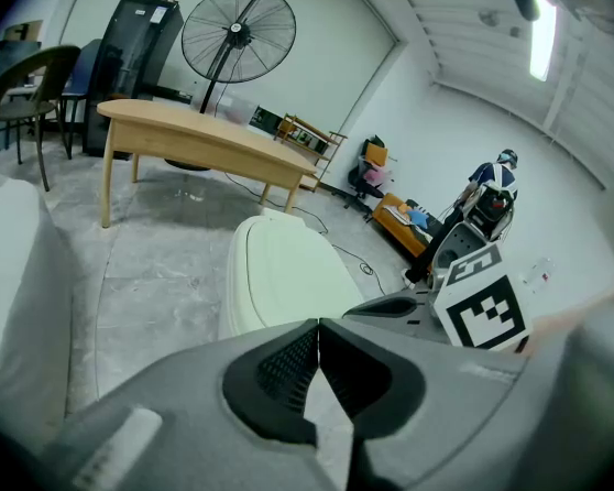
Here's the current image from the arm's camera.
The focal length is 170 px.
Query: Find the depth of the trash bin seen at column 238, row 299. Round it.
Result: Roughly 19 centimetres.
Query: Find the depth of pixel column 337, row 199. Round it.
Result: Roughly 246 centimetres.
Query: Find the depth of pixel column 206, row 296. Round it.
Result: Roughly 53 centimetres.
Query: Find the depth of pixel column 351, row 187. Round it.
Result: Roughly 274 centimetres.
